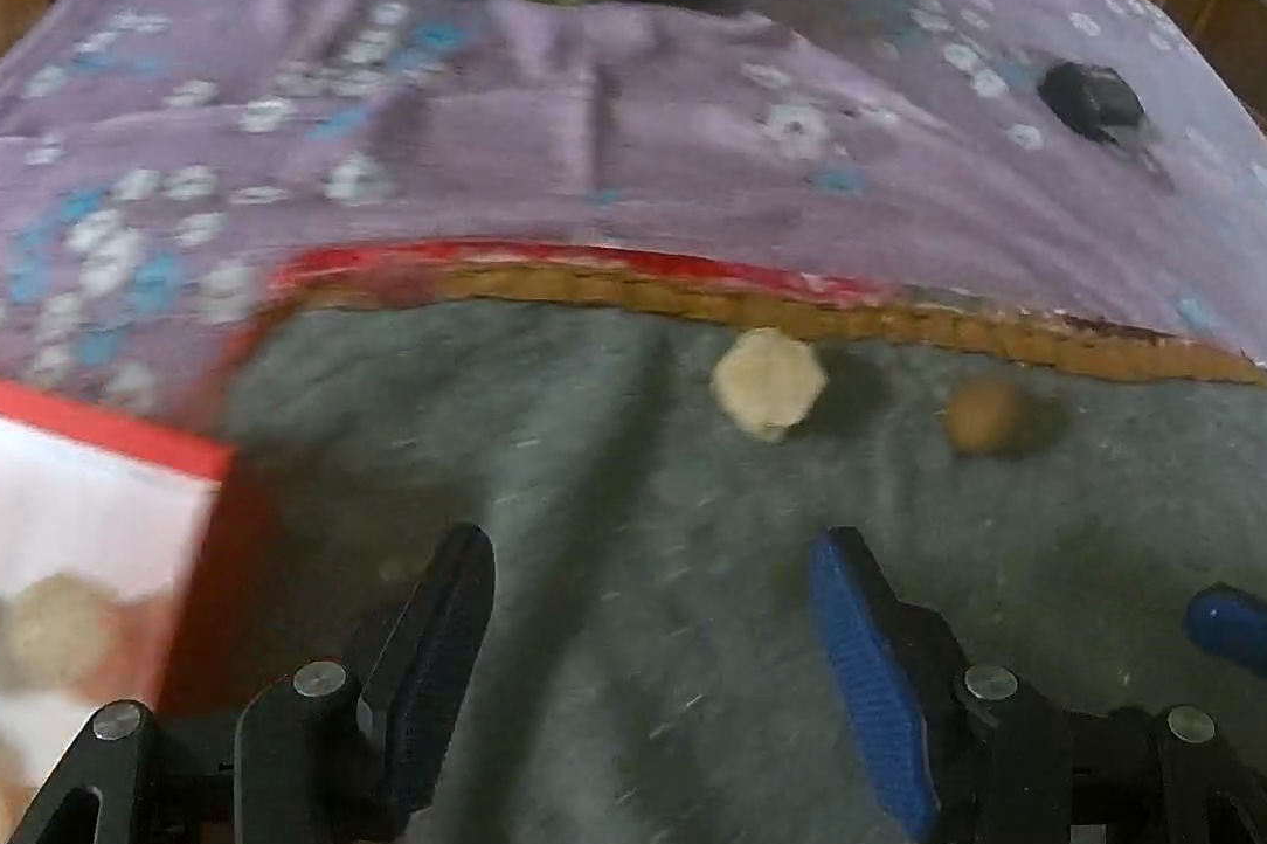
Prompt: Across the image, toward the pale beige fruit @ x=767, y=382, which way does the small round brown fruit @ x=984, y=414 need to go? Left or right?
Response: left

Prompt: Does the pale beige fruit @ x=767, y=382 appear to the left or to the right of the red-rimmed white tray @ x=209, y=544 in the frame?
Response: right

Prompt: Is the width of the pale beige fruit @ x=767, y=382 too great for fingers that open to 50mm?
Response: No

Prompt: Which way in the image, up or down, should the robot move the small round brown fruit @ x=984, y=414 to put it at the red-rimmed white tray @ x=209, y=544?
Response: down

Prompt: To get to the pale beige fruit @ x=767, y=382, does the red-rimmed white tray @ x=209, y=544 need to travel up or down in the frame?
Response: up

